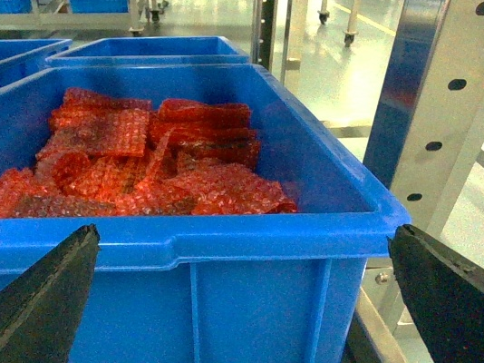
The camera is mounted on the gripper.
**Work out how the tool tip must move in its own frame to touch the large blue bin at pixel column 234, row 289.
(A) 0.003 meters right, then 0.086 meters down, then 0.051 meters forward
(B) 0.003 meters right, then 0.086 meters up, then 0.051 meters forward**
(A) 0.003 meters right, then 0.086 meters down, then 0.051 meters forward

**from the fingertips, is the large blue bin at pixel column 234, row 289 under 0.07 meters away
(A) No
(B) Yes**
(A) No

